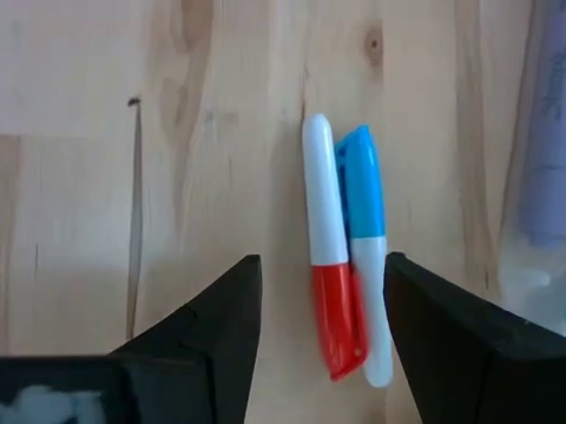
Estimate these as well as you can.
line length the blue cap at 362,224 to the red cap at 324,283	2.3 cm
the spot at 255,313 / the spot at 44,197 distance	7.7 cm
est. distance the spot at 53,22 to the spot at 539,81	17.9 cm
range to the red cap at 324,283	12.5 cm
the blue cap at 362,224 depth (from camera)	12.7 cm
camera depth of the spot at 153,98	12.7 cm
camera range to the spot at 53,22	12.3 cm
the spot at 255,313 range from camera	9.1 cm
